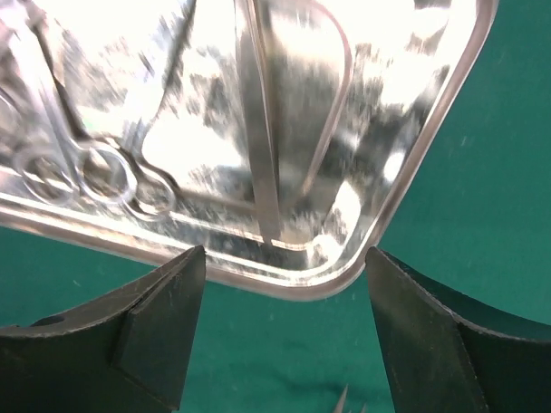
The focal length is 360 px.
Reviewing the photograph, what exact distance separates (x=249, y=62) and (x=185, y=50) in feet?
0.08

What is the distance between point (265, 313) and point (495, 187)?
13.4 centimetres

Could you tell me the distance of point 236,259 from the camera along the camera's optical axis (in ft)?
0.60

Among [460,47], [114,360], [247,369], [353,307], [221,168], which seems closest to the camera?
[114,360]

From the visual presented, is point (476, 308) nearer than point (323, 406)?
Yes

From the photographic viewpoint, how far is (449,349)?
0.07 metres

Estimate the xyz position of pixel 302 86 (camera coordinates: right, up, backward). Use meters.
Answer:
(0.011, 0.048, -0.142)

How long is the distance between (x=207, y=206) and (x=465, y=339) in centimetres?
12.7

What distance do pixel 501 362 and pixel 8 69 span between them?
0.609 ft

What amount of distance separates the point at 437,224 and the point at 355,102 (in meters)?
0.07

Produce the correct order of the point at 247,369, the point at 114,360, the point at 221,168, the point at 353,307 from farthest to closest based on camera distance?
the point at 247,369 → the point at 353,307 → the point at 221,168 → the point at 114,360

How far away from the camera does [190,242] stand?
180 mm

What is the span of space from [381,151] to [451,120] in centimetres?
3.1

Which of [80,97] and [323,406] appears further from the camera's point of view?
[323,406]

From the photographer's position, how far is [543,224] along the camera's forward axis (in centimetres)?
16.6

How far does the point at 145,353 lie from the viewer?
0.09m

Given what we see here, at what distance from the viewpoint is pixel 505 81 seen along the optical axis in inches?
5.43

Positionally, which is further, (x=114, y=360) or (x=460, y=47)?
(x=460, y=47)

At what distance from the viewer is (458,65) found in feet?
0.44

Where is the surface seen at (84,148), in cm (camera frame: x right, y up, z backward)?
(-8.4, 2.6, -15.9)

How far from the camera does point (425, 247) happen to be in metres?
0.18

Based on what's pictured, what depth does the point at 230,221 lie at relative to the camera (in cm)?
17.3

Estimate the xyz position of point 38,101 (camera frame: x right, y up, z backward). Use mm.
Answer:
(-98, 43, -150)
